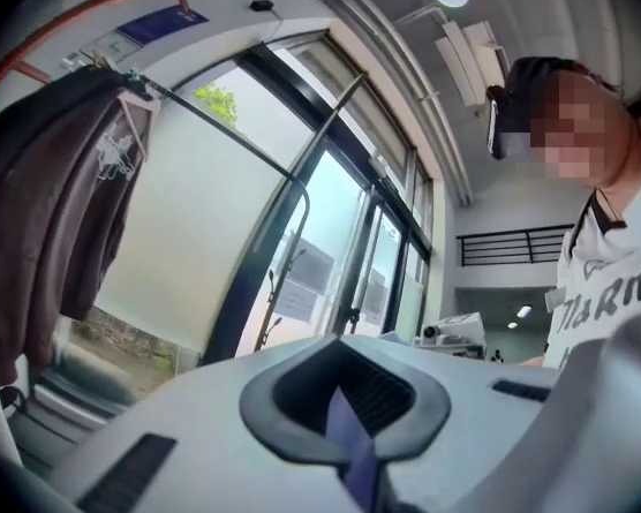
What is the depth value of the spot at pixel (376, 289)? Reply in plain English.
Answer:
Roughly 5.6 ft from the viewpoint.
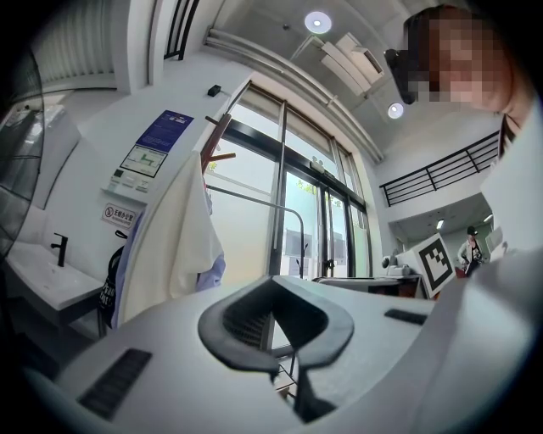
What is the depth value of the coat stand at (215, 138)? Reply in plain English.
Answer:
Roughly 1.4 ft from the viewpoint.
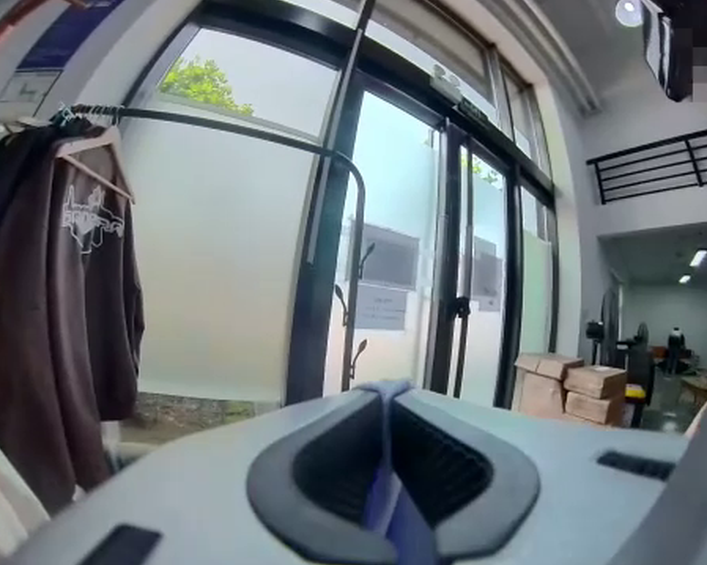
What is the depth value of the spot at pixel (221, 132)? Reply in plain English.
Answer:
Roughly 2.9 ft from the viewpoint.
